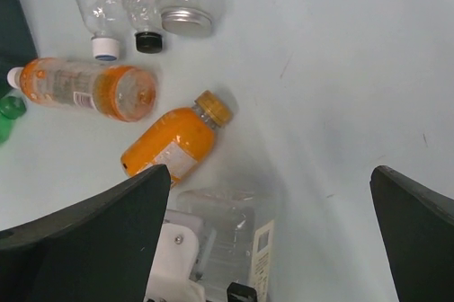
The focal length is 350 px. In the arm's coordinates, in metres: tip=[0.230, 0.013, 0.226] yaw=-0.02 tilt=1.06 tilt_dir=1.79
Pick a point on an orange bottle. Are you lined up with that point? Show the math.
Orange bottle: pixel (181, 138)
Where the gripper would land if lowered straight down: (353, 173)
Offset right in the picture ≈ -0.156 m
Offset up in the picture ≈ 0.035 m
Picture right, in the arm's axes = (cos(yaw), sin(yaw)) = (cos(-0.02), sin(-0.02)) = (1.000, -0.020)
Picture up, in the arm's axes = (-sin(yaw), cos(yaw)) = (0.020, 1.000)
Move = offset right × picture right + offset up × picture up = -0.156 × (1.000, -0.020) + 0.035 × (0.020, 1.000) = (-0.155, 0.038) m
Target = tip + move = (0.230, 0.013) + (-0.155, 0.038) = (0.075, 0.051) m
Distance to move = √((-0.155)² + 0.038²) = 0.160 m
Lined up (within 0.02 m)? 0.160 ≥ 0.02, so no
